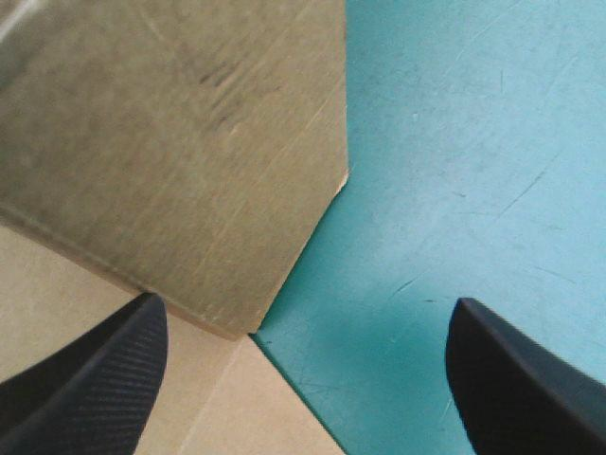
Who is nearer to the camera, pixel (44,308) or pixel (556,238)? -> pixel (556,238)
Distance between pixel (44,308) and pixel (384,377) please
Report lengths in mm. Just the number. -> 191
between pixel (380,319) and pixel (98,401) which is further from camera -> pixel (380,319)
